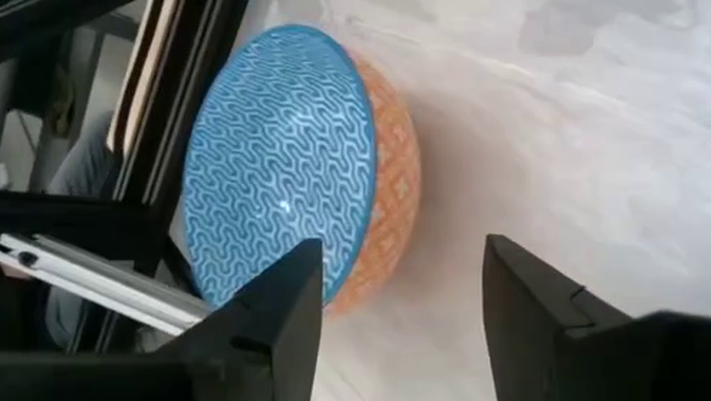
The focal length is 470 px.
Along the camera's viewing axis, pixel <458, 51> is 19.3 cm out.
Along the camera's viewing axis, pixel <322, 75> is 18.2 cm out.
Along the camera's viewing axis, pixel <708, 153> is 13.2 cm out.
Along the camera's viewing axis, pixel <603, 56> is 15.3 cm out.
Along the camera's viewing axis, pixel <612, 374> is 5.2 cm out.
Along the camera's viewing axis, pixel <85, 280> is 27.0 cm out.
